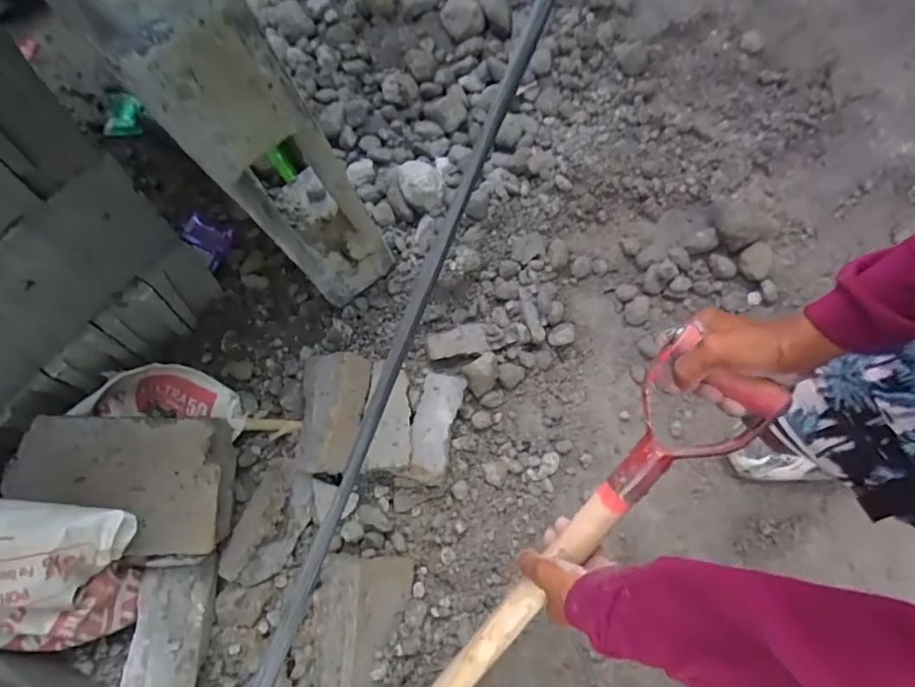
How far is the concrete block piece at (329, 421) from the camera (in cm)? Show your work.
Opposite edges: (339, 351), (327, 474)
Real size ~ 21.3 cm
Apparent size = sqrt((339 - 327)**2 + (474 - 351)**2) = 124 px
Focal length ~ 530 px
Distance from the camera = focal length * real size / apparent size = 530 * 21.3 / 124 = 91.0 cm
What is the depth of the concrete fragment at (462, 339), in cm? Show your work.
Opposite edges: (426, 347), (486, 337)
Real size ~ 11.7 cm
Apparent size = sqrt((486 - 426)**2 + (347 - 337)**2) = 61 px
Distance from the camera = focal length * real size / apparent size = 530 * 11.7 / 61 = 101.7 cm
